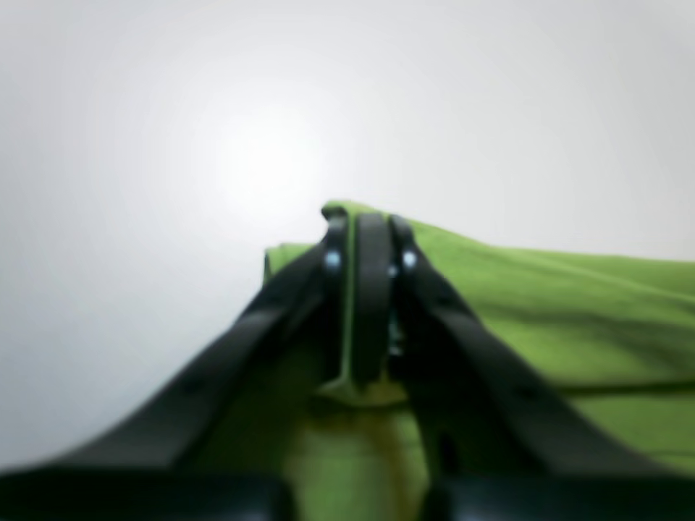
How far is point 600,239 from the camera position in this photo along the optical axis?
0.591 feet

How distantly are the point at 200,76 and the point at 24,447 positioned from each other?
0.508ft

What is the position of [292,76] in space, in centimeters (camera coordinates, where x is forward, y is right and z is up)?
(18.3, -2.5, 8.5)

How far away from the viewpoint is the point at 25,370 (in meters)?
0.132

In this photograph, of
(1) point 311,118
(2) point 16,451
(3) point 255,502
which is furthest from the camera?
(1) point 311,118

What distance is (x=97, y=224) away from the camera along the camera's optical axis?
0.150 m

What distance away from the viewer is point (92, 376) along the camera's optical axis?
13.4 cm

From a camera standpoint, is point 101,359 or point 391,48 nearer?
point 101,359

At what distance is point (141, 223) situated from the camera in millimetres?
152

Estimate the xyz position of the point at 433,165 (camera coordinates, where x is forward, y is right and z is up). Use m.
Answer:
(0.180, 0.039, 0.044)

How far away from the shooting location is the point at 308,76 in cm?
18.4

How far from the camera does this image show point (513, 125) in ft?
0.633

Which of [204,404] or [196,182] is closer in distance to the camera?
[204,404]

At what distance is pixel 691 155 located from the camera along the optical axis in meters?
0.203

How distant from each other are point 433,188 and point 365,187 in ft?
0.101

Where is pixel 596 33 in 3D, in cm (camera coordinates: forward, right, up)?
(21.9, 14.2, 12.9)

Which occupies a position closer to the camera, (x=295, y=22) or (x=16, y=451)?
(x=16, y=451)

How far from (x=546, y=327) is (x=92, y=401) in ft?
0.546

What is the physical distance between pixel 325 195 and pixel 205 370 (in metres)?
0.112

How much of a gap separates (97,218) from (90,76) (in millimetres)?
65

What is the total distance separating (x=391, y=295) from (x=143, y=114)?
136mm

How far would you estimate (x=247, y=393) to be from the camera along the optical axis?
0.067 metres

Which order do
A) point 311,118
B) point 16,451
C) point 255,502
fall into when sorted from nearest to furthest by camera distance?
point 255,502
point 16,451
point 311,118
